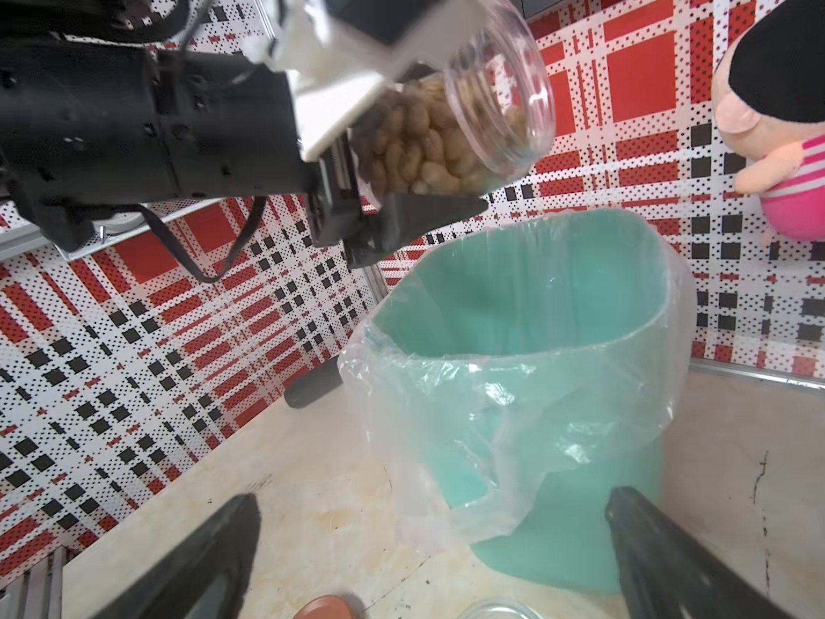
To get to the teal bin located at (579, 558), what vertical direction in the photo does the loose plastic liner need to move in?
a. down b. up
a. down
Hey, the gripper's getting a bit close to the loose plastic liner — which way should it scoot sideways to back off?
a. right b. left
b. left
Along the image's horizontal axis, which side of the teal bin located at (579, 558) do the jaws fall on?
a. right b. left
b. left
